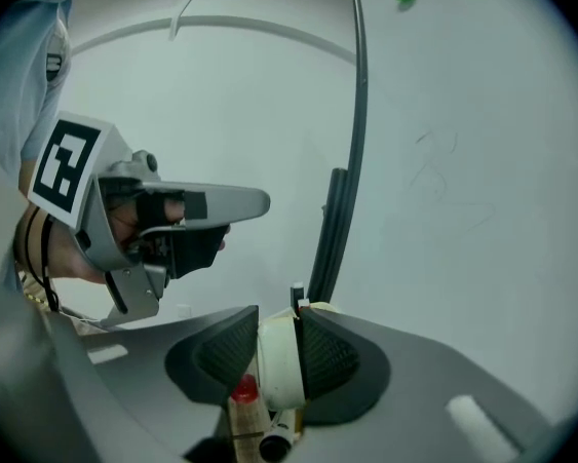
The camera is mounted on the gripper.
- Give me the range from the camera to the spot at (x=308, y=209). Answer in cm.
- 83 cm
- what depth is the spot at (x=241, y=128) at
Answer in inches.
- 25 in
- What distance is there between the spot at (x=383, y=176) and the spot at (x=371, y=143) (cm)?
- 4 cm
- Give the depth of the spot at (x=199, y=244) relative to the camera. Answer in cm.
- 14 cm
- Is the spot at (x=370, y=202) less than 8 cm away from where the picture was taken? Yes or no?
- No
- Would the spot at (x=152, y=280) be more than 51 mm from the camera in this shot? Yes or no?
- Yes
